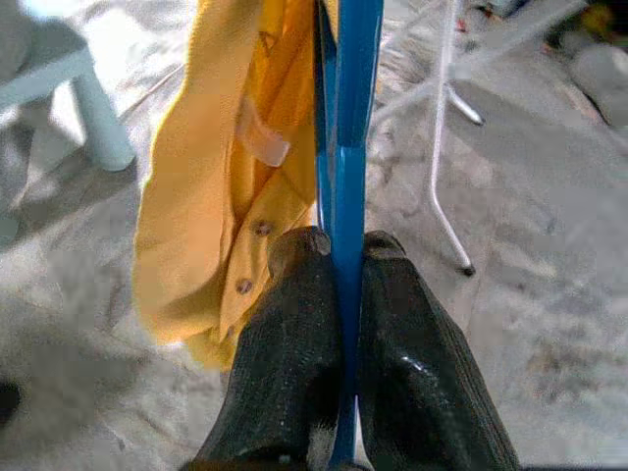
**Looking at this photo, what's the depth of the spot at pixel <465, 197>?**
The camera is 1043 mm from the spot at pixel <465, 197>.

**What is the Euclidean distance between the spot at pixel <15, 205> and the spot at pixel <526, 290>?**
Roughly 1114 mm.

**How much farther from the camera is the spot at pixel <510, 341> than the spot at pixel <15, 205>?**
135 mm.

